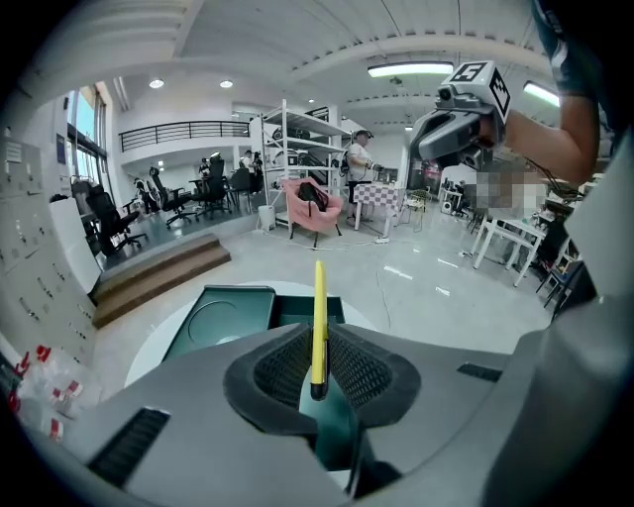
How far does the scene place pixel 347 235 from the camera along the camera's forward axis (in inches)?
112.43

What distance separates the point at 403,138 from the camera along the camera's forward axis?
5.58 meters

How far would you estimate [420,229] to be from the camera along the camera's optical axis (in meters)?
3.25

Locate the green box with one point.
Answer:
(223, 315)

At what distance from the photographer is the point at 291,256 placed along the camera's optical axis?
213.6cm

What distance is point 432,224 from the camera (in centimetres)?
365.9

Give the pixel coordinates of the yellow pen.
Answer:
(318, 322)

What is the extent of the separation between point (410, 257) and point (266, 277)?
2.11 m

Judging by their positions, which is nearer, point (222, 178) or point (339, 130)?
point (222, 178)

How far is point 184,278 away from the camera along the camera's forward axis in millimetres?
1548

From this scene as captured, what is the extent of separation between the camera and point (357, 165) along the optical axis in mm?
2713

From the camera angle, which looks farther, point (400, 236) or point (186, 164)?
point (186, 164)

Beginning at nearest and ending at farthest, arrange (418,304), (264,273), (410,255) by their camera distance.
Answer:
(418,304) → (264,273) → (410,255)

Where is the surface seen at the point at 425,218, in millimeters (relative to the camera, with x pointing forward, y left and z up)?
(4216, -3583, 1025)

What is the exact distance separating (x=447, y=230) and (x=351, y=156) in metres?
3.23

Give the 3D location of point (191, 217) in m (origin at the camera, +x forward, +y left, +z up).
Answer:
(2.909, 2.946, 0.765)

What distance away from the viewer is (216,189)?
9.029ft

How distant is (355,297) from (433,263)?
1.51m

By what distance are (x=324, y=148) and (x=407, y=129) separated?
174.21 inches
